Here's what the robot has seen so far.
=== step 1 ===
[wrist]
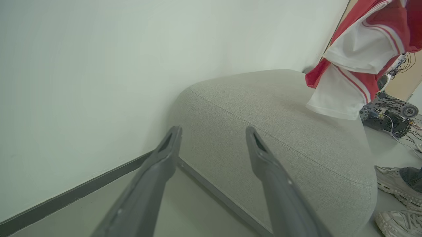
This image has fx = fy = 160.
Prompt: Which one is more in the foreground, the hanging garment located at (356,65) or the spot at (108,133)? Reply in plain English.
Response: The hanging garment located at (356,65) and the spot at (108,133) differ in depth, and the closer of them is the hanging garment located at (356,65).

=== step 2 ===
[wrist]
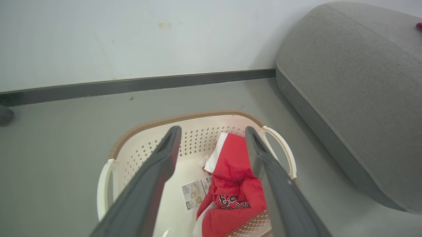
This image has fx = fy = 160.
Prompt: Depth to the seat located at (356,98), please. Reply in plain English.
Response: The z-distance from the camera to the seat located at (356,98) is 35.6cm.

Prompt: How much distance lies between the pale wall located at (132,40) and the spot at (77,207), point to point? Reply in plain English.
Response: The distance of the pale wall located at (132,40) from the spot at (77,207) is about 40.3cm.

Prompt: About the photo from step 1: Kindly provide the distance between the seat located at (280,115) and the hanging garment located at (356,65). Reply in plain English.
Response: The hanging garment located at (356,65) lies at a distance from the seat located at (280,115) of about 17.6cm.

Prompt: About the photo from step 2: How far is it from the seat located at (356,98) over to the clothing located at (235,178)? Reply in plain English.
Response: Between the seat located at (356,98) and the clothing located at (235,178), the distance is 33.4cm.

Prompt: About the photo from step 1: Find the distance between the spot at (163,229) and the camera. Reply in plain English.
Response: The estimated depth of the spot at (163,229) from the camera is 42.7cm.

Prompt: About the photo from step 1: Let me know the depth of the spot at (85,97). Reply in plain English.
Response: Relative to the camera, the spot at (85,97) sits at a depth of 33.0cm.

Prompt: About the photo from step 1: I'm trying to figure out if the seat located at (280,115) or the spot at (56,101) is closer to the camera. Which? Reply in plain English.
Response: Of the spot at (56,101) and the seat located at (280,115), the one nearer the lens is the spot at (56,101).

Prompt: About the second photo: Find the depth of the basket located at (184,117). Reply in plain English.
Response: The basket located at (184,117) sits 30.7cm from the camera.

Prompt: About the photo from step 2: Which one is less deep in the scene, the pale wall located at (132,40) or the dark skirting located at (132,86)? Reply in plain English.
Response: Of the pale wall located at (132,40) and the dark skirting located at (132,86), nearest the camera position is the pale wall.

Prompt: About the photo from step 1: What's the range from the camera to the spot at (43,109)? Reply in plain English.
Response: The camera depth at the spot at (43,109) is 28.1cm.

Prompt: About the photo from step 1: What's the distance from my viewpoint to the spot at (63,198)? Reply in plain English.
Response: The range from the camera to the spot at (63,198) is 38.7cm.

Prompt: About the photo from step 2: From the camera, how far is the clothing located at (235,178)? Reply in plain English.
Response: The distance from the camera to the clothing located at (235,178) is 31.9cm.

